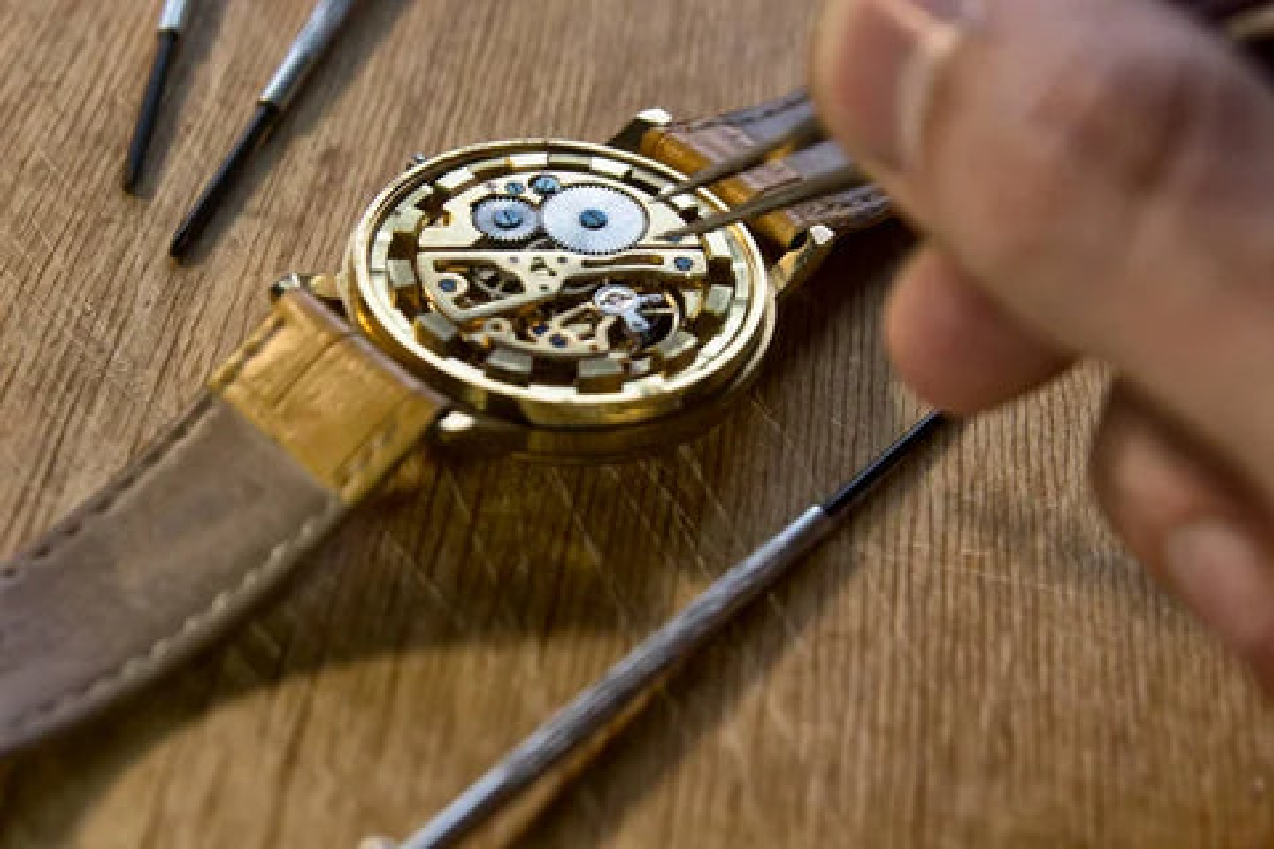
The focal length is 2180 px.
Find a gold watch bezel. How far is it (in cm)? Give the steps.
Location: (534, 399)
Edge pixels: (349, 245), (752, 372)
Size in pixels = √((752 - 349)² + (372 - 245)²) = 423 px
Physical size ≈ 3.3 cm
Distance = focal length · physical size / size in pixels = 2180 · 3.3 / 423 = 17.0 cm
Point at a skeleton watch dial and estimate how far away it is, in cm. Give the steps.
Location: (558, 285)
Edge pixels: (351, 242), (771, 327)
Size in pixels = √((771 - 351)² + (327 - 242)²) = 429 px
Physical size ≈ 3.5 cm
Distance = focal length · physical size / size in pixels = 2180 · 3.5 / 429 = 17.8 cm
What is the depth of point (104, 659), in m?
0.16
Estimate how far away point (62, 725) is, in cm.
15.3
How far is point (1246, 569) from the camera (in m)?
0.15
